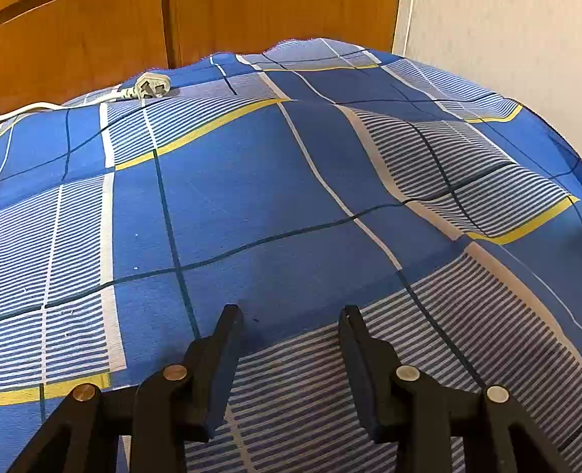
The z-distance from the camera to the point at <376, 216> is 170 millimetres.
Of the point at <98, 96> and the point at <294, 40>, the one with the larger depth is the point at <294, 40>.
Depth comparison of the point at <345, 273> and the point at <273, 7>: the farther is the point at <273, 7>.
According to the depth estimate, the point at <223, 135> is 204 millimetres from the camera.
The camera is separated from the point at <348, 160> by 197 millimetres.
